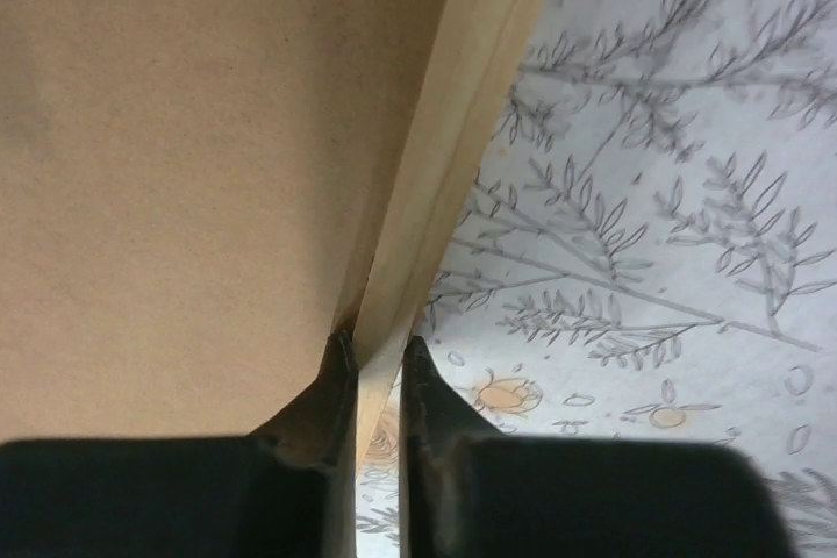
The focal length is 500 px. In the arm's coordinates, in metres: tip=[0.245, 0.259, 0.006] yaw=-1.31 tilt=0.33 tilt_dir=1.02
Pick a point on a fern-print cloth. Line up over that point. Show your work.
Fern-print cloth: pixel (648, 310)
Spot straight below the gripper: (384, 337)
Offset right in the picture ≈ 0.069 m
Offset up in the picture ≈ 0.021 m
Picture right, in the arm's axes = (cos(yaw), sin(yaw)) = (cos(-1.31), sin(-1.31)) = (0.258, -0.966)
Picture up, in the arm's axes = (-sin(yaw), cos(yaw)) = (0.966, 0.258)
Move = offset right × picture right + offset up × picture up = 0.069 × (0.258, -0.966) + 0.021 × (0.966, 0.258) = (0.038, -0.061) m
New position = tip + move = (0.245, 0.259) + (0.038, -0.061) = (0.283, 0.198) m
Length of the move = √(0.038² + (-0.061)²) = 0.072 m
Already lined up (within 0.02 m)? 0.072 ≥ 0.02, so no
